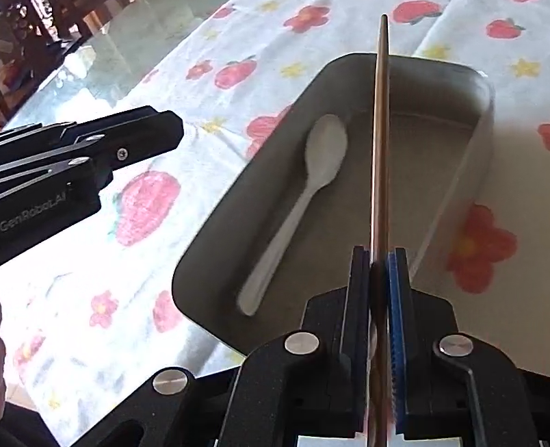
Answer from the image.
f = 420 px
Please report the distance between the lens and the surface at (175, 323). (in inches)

The surface at (175, 323) sits about 10.9 inches away.

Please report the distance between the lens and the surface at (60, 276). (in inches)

The surface at (60, 276) sits about 14.0 inches away.

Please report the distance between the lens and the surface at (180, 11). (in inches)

The surface at (180, 11) sits about 24.0 inches away.

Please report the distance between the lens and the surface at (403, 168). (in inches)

The surface at (403, 168) sits about 10.6 inches away.

